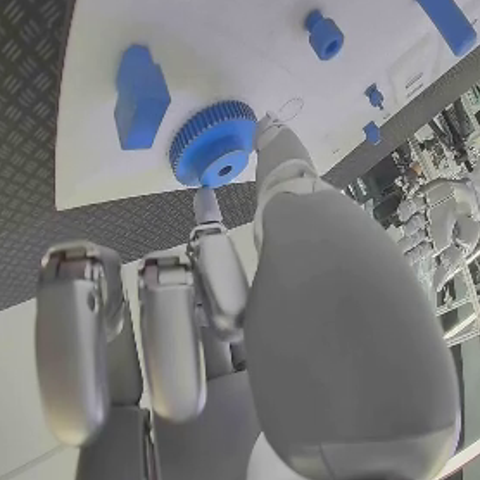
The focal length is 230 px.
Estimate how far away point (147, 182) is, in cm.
14.8
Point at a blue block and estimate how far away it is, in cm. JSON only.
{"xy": [142, 95], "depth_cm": 5.9}
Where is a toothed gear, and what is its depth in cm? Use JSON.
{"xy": [218, 144], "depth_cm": 12.1}
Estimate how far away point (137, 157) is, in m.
0.120
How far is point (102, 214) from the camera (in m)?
0.149
